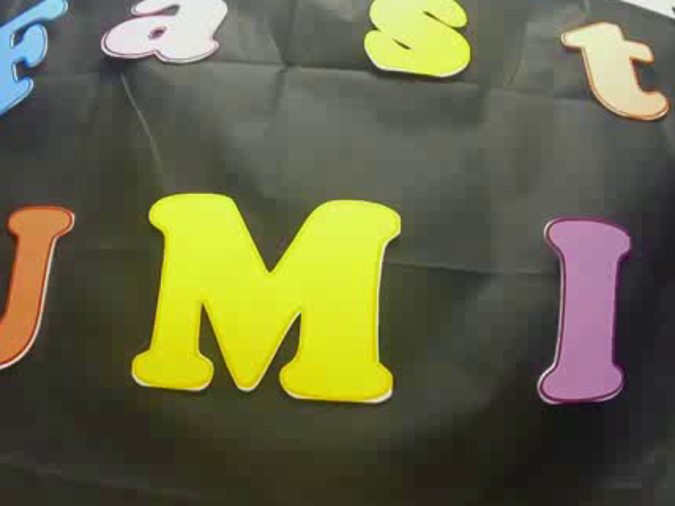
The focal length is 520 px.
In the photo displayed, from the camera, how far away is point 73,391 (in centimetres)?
62.2

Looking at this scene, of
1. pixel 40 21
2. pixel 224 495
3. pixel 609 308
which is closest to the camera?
pixel 224 495

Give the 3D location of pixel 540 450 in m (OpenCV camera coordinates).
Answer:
(0.297, 0.311, 0.637)

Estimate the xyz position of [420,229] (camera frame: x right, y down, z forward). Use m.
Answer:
(0.118, -0.040, 0.720)

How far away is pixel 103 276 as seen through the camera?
0.668m

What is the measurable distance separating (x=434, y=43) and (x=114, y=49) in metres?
0.565

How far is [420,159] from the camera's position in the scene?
755 millimetres

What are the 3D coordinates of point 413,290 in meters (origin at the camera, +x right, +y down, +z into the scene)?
(0.105, 0.057, 0.690)

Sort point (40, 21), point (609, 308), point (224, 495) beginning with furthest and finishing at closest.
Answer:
point (40, 21), point (609, 308), point (224, 495)

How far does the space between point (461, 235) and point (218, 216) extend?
347mm

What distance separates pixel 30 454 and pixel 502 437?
0.695 metres

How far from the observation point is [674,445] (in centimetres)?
63.0

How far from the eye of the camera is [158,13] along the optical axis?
825 mm

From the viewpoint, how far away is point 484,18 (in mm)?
876

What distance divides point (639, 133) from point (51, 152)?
1.013m

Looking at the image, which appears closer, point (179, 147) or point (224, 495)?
point (224, 495)

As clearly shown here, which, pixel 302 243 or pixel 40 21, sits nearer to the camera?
pixel 302 243

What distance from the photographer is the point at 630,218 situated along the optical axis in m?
0.741

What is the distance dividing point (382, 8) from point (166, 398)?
84.5 cm

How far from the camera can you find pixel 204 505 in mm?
595

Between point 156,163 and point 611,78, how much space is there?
2.749ft

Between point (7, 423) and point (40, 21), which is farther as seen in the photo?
point (40, 21)

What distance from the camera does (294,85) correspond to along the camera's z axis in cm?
78.9
